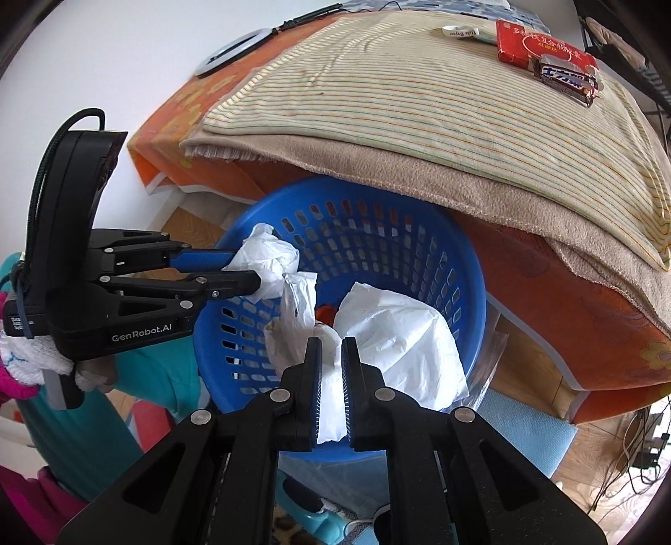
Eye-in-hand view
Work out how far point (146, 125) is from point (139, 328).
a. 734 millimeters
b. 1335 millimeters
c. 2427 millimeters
a
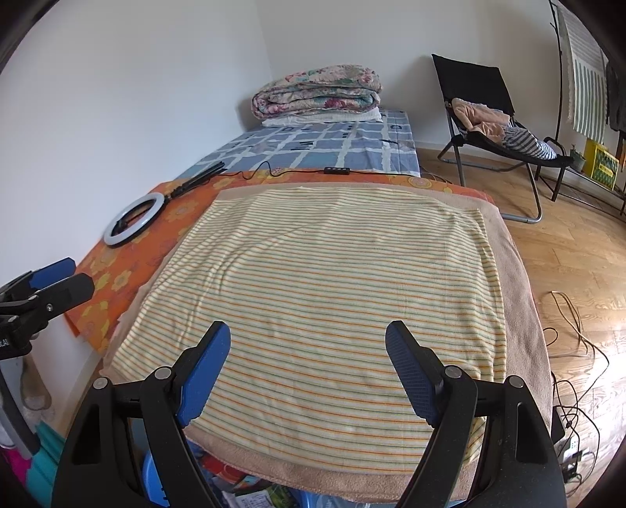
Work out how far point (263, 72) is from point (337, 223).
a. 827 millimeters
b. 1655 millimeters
b
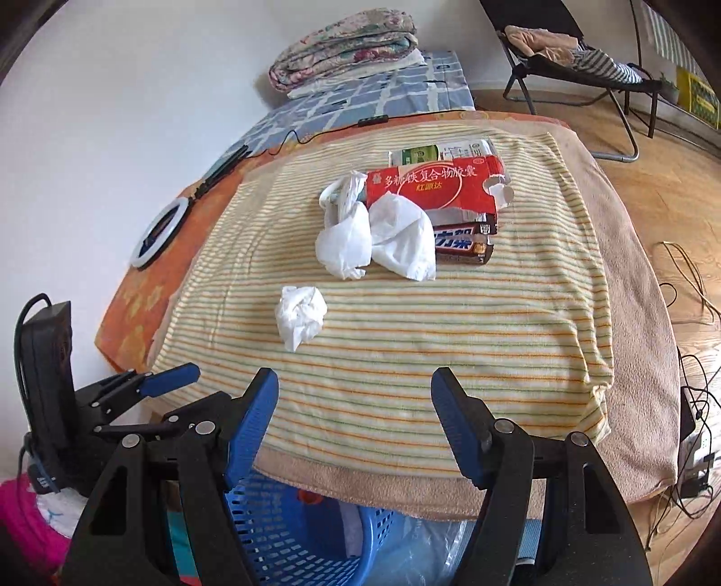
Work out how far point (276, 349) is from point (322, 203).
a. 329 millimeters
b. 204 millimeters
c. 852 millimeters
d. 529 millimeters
b
